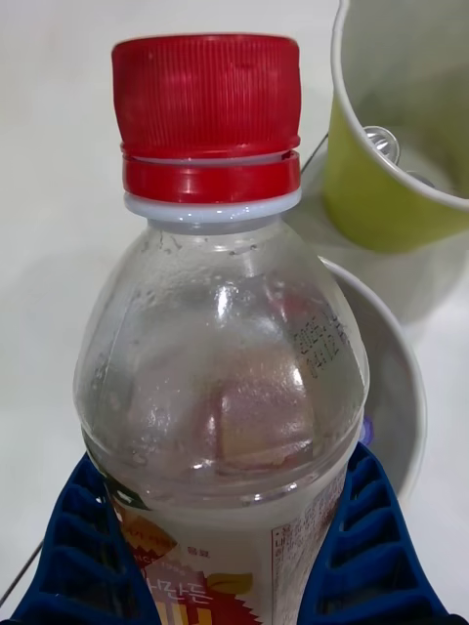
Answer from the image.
**Question:** The spot at (32,276) is how far from the camera in inches?
**Answer:** About 19.1 inches.

**Question:** The spot at (408,199) is how far from the camera in inches?
**Answer:** About 10.2 inches.

**Question:** The spot at (28,92) is how far from the camera in inches?
**Answer:** About 19.7 inches.

